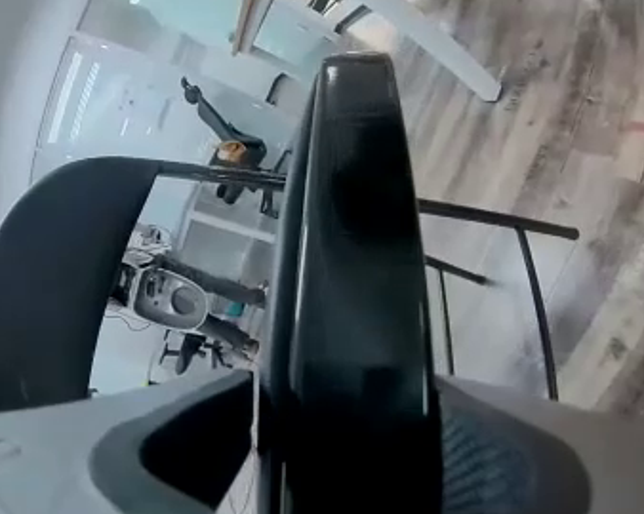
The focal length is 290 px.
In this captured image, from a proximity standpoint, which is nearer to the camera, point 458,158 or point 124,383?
point 458,158

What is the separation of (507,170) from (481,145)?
0.14m

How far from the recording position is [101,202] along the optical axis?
0.29m

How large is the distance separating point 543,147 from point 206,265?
3084 mm

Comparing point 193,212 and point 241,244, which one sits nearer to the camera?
point 193,212

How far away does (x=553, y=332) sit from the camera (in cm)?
49.1

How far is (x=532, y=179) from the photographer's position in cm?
59.2

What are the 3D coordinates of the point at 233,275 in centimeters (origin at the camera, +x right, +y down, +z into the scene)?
(-100.9, 21.3, 320.5)

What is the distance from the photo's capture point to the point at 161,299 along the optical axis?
1.58m

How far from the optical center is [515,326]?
57.3 cm

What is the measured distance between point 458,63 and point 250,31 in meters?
0.78

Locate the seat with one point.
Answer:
(361, 242)

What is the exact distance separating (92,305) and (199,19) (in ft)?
12.55

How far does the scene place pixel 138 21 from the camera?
232.0 centimetres

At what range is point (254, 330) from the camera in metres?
2.30

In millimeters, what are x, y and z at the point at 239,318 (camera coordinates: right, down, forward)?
(-833, 629, 2825)

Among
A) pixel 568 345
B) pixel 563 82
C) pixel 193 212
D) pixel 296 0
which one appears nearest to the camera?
pixel 568 345

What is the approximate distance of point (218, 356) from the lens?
2787 millimetres
